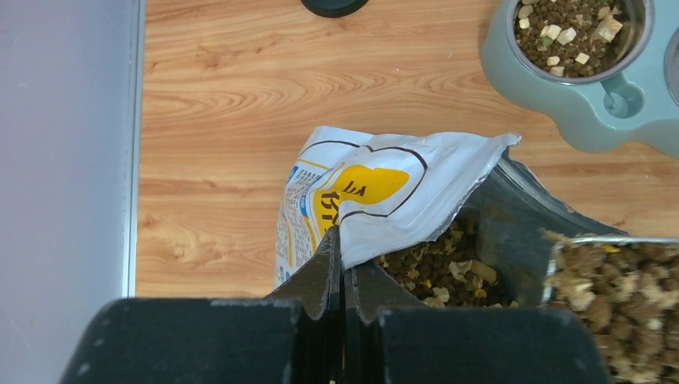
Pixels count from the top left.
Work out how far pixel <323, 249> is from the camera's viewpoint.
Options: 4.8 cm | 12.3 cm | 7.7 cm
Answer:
12.3 cm
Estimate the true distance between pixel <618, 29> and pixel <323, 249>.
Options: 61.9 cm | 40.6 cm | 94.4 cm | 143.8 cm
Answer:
40.6 cm
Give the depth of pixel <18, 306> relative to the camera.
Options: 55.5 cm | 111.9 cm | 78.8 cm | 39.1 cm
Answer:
39.1 cm
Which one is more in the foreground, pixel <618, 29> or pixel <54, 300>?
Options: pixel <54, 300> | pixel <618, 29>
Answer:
pixel <618, 29>
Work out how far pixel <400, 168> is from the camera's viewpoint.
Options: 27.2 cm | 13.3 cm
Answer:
13.3 cm
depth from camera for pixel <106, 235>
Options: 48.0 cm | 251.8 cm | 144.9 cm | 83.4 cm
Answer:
48.0 cm
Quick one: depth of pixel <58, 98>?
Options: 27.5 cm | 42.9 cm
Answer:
42.9 cm
